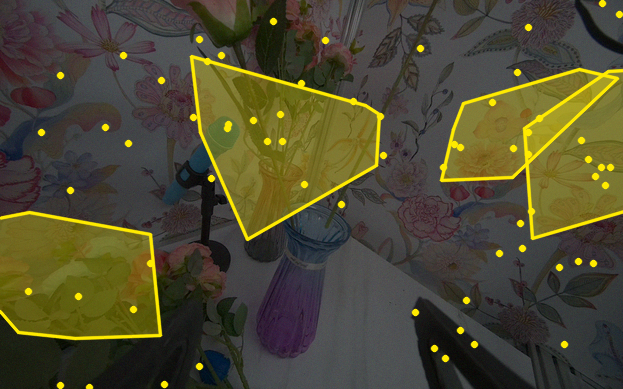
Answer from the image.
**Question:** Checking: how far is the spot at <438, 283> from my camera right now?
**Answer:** ~64.6 cm

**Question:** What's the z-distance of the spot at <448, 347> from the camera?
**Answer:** ~7.3 cm

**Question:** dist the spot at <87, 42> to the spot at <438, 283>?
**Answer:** ~90.5 cm

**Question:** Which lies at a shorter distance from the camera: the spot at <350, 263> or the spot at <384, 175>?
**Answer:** The spot at <350, 263>

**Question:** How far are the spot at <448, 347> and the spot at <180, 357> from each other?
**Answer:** ~9.7 cm

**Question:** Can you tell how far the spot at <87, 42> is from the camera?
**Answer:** ~31.6 cm

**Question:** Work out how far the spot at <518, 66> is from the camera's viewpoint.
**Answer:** ~48.3 cm

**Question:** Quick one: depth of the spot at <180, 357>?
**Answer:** ~8.3 cm

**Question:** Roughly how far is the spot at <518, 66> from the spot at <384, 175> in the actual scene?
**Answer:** ~37.9 cm

